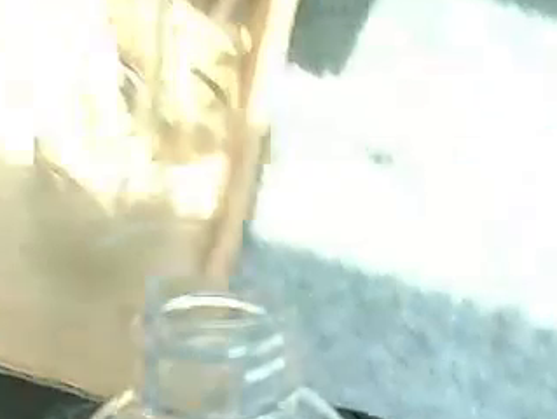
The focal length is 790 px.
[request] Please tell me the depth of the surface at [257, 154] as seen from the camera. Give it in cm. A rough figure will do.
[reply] around 21 cm
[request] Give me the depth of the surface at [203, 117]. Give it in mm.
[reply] around 251 mm
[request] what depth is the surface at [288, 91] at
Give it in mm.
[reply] around 263 mm
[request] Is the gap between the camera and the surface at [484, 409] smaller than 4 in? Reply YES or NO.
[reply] NO
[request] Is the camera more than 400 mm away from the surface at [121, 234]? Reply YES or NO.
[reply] NO
